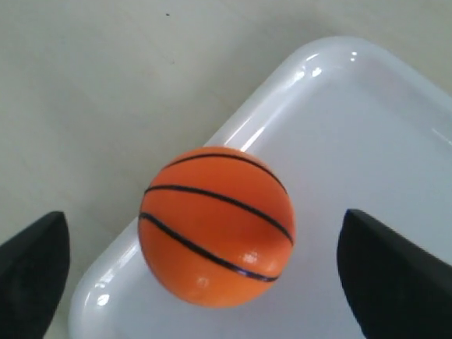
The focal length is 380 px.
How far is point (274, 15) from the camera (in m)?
0.209
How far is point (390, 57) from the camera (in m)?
0.190
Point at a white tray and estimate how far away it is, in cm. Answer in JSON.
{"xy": [363, 137], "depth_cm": 18.9}
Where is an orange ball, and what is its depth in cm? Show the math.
Location: (217, 226)
Edge pixels: (156, 176), (276, 279)
Size in the image = √((276 - 156)² + (279 - 176)²) = 158 px
Real size ≈ 5.4 cm
Depth = focal length · real size / size in the image = 380 · 5.4 / 158 = 13.0 cm
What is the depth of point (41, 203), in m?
0.199
